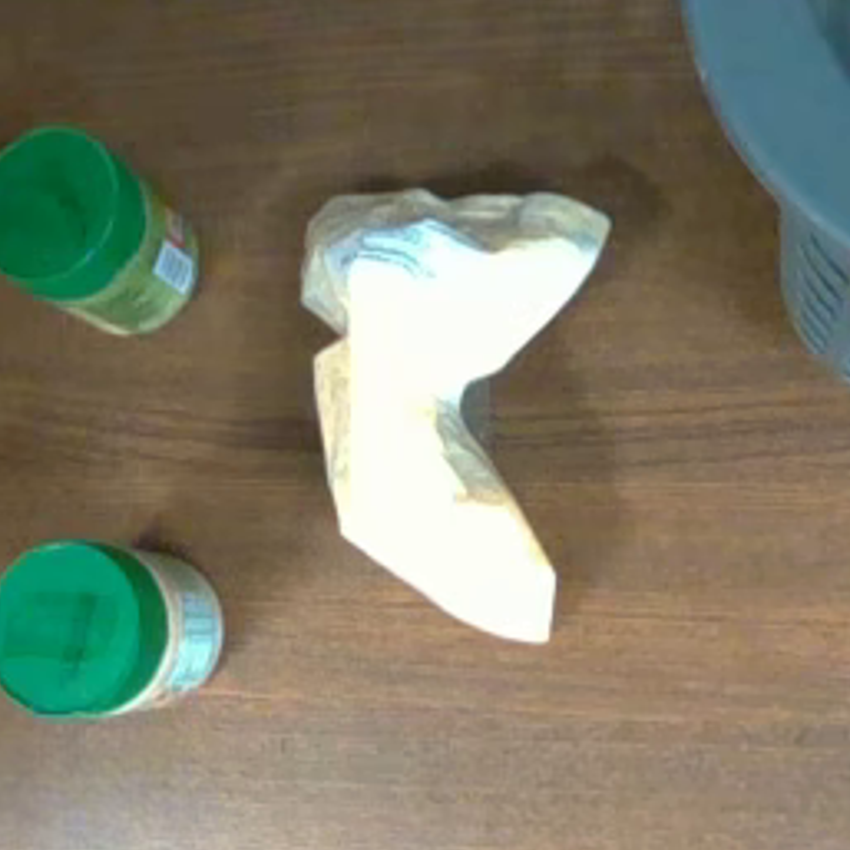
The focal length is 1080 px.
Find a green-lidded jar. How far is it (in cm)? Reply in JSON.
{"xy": [84, 236], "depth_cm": 42.5}
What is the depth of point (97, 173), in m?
0.428
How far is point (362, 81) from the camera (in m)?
0.498
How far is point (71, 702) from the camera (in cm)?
39.5
